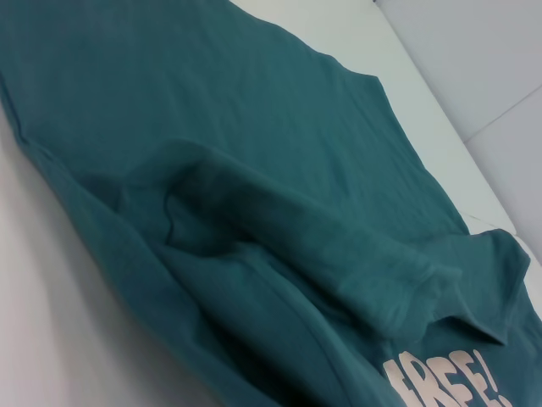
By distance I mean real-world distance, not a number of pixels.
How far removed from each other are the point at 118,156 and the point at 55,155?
3.5cm

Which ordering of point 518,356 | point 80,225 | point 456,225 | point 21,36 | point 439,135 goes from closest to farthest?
point 80,225 < point 21,36 < point 518,356 < point 456,225 < point 439,135

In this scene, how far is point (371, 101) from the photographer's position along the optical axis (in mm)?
630

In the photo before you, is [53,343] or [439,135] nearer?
[53,343]

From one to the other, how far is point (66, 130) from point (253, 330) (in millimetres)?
132

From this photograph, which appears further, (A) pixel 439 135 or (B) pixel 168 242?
(A) pixel 439 135

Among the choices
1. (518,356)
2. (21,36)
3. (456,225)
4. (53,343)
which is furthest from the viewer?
(456,225)

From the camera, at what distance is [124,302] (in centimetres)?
22.0

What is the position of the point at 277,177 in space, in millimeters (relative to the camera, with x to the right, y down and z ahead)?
(9, -21, 368)

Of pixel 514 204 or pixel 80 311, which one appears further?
pixel 514 204

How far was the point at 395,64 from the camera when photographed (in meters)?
0.86

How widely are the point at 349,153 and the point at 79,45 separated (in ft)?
0.89

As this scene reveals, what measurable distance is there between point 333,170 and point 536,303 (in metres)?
0.37

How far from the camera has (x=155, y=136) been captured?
0.30 meters

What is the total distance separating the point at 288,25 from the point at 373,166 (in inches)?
7.98

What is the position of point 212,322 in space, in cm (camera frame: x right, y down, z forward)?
(-2.5, 5.5, 24.6)

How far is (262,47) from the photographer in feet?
1.60

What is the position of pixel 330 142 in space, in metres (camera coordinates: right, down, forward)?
(0.060, -0.059, 0.475)

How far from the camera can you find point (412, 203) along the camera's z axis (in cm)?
52.8

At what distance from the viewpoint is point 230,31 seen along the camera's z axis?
46.1 cm

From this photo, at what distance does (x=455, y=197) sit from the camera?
660 millimetres

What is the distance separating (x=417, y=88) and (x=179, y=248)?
2.366 ft

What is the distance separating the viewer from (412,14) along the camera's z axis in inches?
39.20
